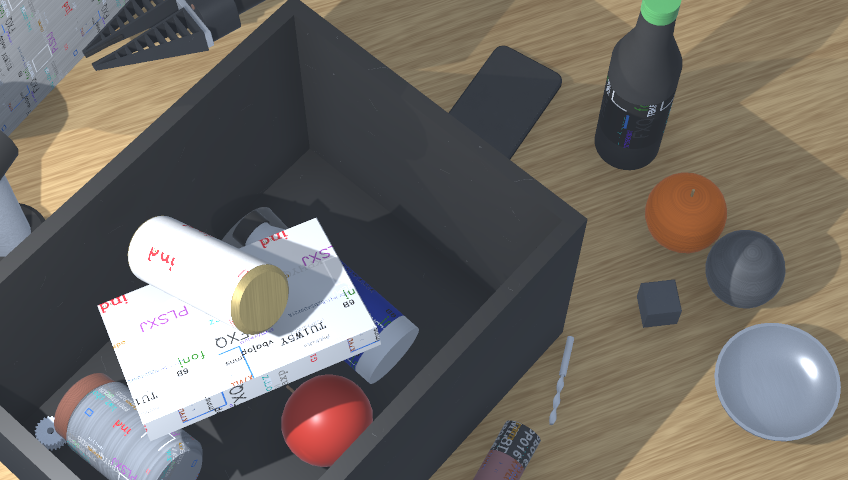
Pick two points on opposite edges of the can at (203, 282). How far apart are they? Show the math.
True span ~ 5.2 cm
Opposite edges: (192, 306), (223, 242)
Apparent span = sqrt((223 - 192)**2 + (306 - 242)**2) = 71 px
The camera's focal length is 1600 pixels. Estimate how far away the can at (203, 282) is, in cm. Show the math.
Distance = focal length * true span / apparent span = 1600 * 5.2 / 71 = 117.2 cm
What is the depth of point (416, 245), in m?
1.419
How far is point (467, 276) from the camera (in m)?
1.407
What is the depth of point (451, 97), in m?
1.489
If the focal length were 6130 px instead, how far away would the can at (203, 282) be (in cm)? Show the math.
Distance = focal length * true span / apparent span = 6130 * 5.2 / 71 = 449.0 cm
